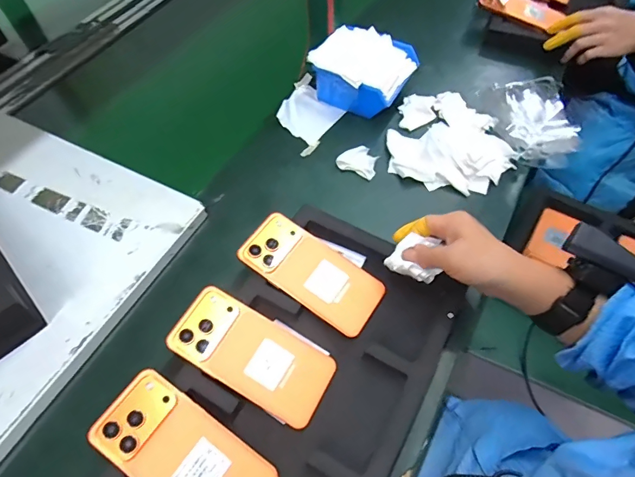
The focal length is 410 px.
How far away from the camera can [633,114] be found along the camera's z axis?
80.6 centimetres

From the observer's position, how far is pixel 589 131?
2.797 feet

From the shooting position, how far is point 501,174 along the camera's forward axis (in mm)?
582

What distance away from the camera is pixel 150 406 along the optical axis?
15.17 inches

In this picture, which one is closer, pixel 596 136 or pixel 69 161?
pixel 69 161

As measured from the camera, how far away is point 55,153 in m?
0.608

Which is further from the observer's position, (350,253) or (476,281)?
(350,253)

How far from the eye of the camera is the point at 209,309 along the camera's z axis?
0.432 metres

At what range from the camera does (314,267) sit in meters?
0.472

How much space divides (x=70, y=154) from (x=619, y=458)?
0.717m

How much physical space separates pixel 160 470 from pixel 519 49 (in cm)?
82.2

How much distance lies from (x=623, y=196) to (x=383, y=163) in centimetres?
67.6

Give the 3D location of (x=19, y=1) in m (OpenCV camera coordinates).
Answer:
(-0.799, -0.633, 1.107)

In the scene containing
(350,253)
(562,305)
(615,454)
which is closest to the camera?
(615,454)

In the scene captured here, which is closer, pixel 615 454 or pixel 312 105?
pixel 615 454

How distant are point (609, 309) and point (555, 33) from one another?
1.883ft

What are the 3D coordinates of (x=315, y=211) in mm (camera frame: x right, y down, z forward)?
(-3, -34, 520)

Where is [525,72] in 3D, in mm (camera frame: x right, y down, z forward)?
(366, -291, 726)

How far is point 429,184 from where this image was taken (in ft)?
1.892

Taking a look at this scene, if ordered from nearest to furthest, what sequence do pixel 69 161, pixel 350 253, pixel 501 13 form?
pixel 350 253
pixel 69 161
pixel 501 13

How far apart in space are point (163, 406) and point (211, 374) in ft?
0.167

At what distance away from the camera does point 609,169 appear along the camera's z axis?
0.871 metres

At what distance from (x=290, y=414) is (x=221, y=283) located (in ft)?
0.593
